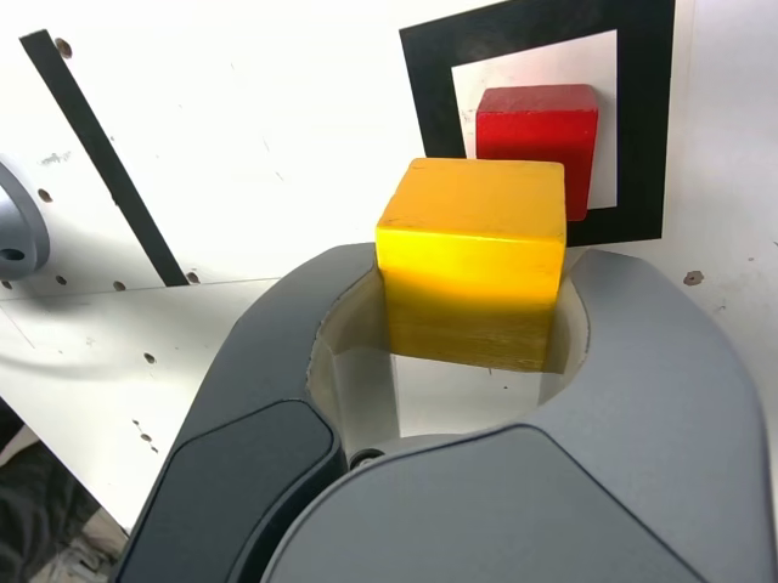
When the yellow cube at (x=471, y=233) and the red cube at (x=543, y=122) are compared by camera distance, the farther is the red cube.
